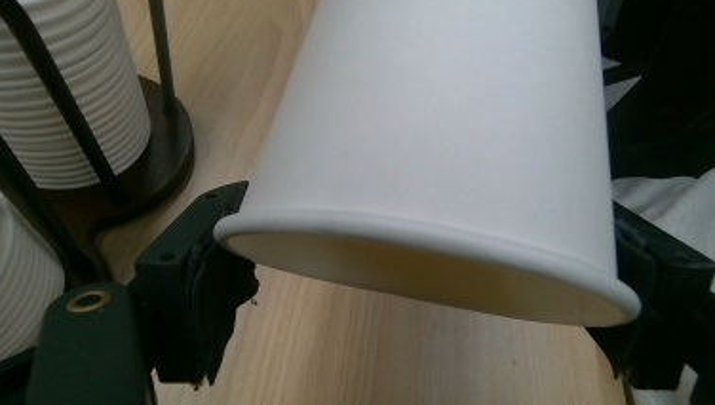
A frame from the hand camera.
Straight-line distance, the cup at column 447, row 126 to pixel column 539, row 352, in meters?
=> 0.210
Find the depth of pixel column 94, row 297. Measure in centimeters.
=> 6.3
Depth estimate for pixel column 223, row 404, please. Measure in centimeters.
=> 17.7
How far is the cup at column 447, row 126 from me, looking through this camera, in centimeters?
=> 5.5
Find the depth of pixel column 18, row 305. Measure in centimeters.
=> 14.6
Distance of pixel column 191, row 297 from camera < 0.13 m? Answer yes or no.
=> yes
